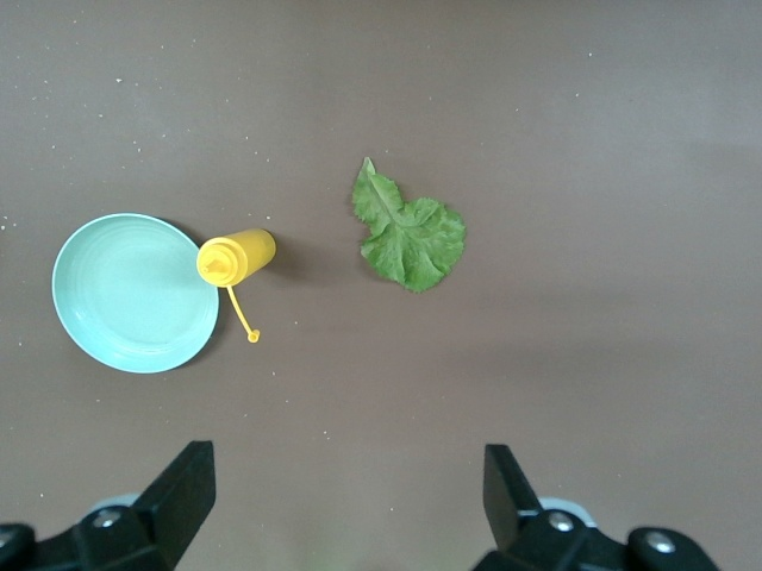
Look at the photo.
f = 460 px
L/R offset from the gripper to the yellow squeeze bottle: 128 millimeters left.
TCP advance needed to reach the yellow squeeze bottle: 266 millimeters.
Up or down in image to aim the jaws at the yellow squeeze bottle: Up.
